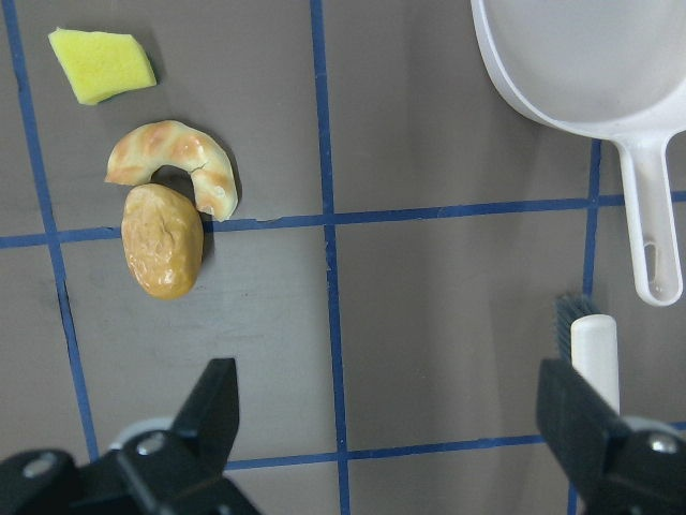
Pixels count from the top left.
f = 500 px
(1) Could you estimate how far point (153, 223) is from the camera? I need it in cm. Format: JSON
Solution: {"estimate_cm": 37.9}
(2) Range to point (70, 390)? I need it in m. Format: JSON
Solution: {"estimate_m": 0.449}
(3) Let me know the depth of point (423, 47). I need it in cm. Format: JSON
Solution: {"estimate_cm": 42.3}
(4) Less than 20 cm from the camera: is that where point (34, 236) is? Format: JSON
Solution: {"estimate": false}
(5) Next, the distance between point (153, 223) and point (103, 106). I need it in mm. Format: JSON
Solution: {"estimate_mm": 118}
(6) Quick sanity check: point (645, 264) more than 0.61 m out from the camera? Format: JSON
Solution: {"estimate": false}
